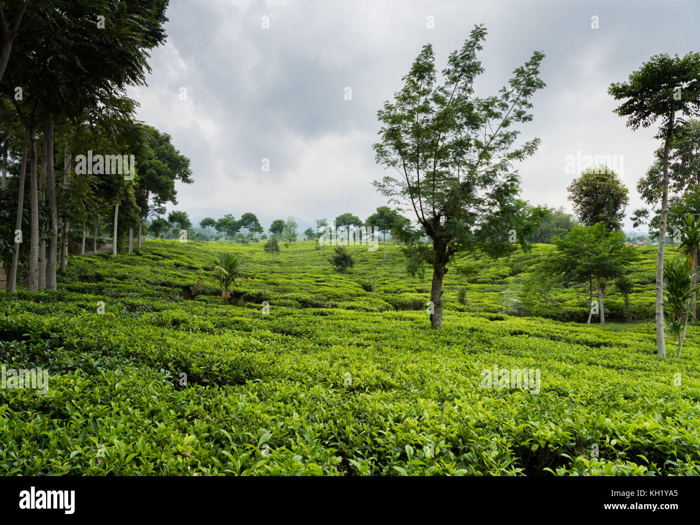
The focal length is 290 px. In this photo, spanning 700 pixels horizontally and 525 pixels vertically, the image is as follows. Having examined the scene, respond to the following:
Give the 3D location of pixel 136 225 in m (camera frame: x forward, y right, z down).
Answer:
(29.90, -21.84, -3.73)

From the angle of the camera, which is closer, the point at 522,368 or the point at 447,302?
the point at 522,368

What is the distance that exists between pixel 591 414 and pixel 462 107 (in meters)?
9.40

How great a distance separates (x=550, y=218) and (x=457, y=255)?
75320 millimetres

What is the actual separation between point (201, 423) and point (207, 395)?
3.29 ft

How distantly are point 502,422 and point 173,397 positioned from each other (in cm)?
390

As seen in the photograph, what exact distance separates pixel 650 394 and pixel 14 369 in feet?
31.0

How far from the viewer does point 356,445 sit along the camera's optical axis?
2.90 meters

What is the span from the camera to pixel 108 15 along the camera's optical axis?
315 inches

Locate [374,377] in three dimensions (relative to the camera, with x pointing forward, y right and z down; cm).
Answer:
(488, 41, 190)

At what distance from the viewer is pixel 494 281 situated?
104 ft

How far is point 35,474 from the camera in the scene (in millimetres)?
2207

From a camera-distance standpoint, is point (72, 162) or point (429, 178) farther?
point (72, 162)

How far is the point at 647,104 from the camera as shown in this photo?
10112 mm

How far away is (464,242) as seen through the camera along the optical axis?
953cm

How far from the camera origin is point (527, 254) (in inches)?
1552

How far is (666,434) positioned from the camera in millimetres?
3019

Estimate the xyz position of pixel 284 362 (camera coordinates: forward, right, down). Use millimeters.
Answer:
(5389, -1202, 1832)

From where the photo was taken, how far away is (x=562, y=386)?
488 centimetres
